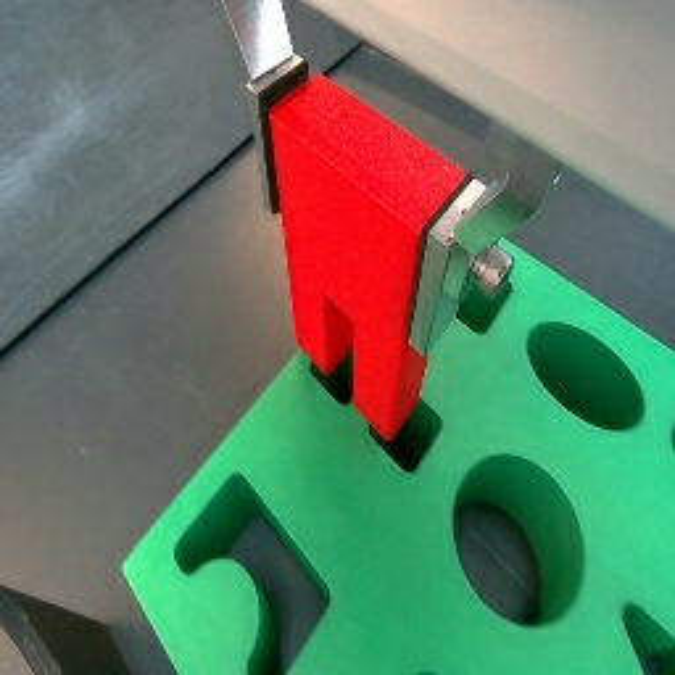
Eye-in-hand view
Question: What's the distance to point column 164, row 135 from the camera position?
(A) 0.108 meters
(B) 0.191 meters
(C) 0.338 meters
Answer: C

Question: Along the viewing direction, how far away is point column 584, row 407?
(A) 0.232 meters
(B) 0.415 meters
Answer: A

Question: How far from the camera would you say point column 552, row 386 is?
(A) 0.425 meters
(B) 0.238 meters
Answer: B

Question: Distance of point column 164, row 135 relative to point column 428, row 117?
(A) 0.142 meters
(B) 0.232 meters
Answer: B

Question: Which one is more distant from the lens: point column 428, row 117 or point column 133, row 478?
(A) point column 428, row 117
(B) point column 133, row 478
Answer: A

